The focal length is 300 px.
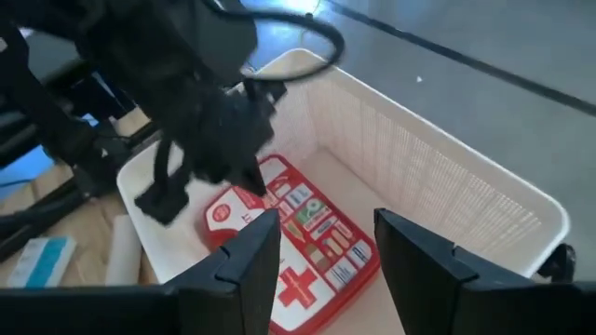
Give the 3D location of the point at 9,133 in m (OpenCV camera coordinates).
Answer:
(-0.716, -0.090, 0.732)

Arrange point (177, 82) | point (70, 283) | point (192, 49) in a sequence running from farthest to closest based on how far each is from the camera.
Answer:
point (70, 283) → point (177, 82) → point (192, 49)

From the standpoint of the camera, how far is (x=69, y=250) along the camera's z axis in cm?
57.5

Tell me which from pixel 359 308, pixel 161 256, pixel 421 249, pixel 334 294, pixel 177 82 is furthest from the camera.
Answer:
pixel 359 308

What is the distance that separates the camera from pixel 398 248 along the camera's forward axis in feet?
0.28

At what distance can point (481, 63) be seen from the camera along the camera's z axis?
5.697 ft

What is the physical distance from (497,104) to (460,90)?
201mm

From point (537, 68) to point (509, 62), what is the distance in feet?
0.45

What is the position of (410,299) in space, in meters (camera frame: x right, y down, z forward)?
(0.029, 0.034, 0.079)

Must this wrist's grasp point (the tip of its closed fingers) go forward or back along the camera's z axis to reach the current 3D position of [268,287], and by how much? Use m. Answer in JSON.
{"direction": "back", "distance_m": 0.025}

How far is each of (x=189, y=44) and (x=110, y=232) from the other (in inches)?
21.73

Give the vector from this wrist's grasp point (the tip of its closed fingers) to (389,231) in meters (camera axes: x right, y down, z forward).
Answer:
(0.016, 0.000, -0.019)

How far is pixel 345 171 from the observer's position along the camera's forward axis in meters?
0.53

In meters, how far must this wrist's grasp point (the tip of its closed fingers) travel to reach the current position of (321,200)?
0.32

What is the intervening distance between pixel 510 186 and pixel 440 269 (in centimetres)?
25.1

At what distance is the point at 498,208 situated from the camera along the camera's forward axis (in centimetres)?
29.1

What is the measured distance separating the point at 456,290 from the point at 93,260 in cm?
68.0

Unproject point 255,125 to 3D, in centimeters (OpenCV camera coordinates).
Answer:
(-3.9, -3.8, 25.5)

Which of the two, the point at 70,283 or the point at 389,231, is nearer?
the point at 389,231

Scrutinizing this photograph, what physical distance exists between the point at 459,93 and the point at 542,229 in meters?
1.62

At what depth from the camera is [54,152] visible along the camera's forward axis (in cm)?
56.0

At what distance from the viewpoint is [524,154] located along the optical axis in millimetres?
1380

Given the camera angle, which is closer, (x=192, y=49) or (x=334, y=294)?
(x=192, y=49)

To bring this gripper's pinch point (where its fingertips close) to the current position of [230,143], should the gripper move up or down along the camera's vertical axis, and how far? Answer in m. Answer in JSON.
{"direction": "up", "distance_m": 0.041}

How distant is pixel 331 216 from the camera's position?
0.41 meters

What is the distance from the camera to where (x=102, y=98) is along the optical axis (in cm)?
78.6
